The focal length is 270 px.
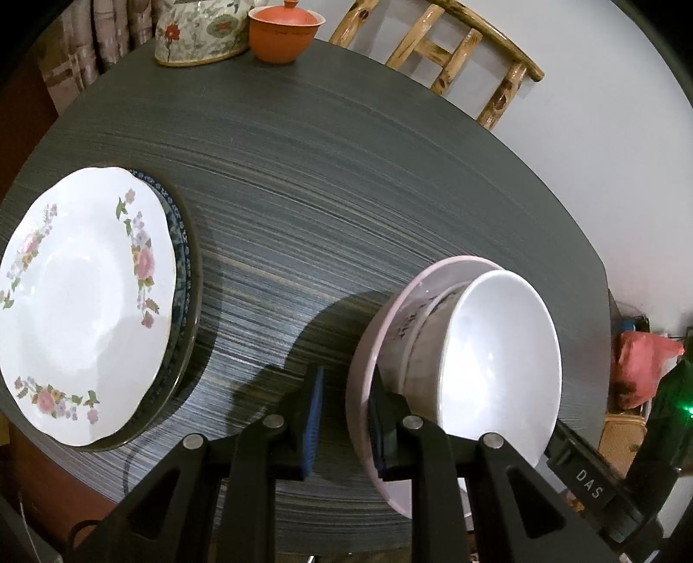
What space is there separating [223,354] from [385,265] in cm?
13.6

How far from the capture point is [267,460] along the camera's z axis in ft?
0.20

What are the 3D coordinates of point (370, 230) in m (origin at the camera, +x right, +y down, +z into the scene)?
(0.023, -0.054, 0.208)

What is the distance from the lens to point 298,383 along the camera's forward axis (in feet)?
0.54

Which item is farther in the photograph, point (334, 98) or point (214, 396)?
point (334, 98)

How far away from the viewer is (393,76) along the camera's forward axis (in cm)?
28.5

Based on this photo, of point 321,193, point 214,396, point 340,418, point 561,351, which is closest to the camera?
point 214,396

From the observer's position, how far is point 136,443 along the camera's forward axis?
0.12 meters

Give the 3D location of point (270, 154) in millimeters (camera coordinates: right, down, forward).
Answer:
(-59, -118, 192)

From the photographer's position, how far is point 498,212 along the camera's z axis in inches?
11.18

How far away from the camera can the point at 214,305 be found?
157 mm

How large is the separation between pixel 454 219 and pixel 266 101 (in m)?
0.23

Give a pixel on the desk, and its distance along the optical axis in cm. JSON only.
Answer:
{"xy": [325, 182], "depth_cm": 20.3}

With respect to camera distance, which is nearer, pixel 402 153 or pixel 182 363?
pixel 182 363

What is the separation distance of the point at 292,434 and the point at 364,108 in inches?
12.10

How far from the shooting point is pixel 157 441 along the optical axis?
0.12 m

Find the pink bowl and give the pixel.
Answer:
[368, 347]

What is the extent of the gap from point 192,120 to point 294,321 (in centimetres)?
20.5

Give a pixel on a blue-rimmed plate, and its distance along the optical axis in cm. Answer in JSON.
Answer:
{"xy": [180, 242], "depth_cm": 13.3}

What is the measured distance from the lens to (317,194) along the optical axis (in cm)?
19.9
